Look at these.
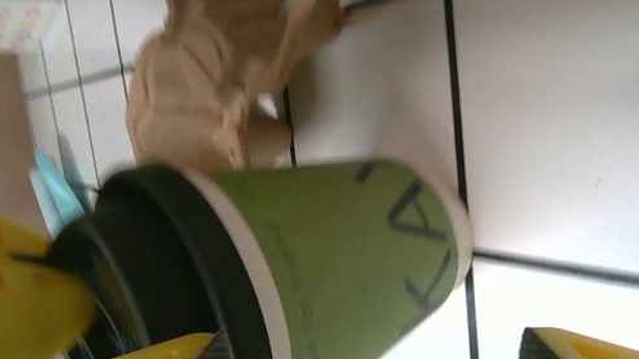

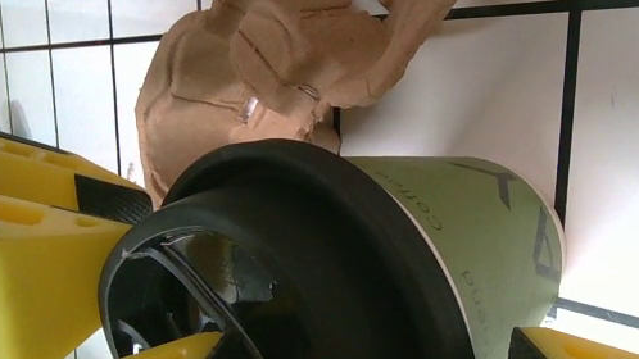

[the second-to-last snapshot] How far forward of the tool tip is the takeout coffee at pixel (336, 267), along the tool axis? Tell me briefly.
Approx. 4.0 cm.

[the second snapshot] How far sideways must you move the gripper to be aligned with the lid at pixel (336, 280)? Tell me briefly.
I'd say 0.6 cm left.

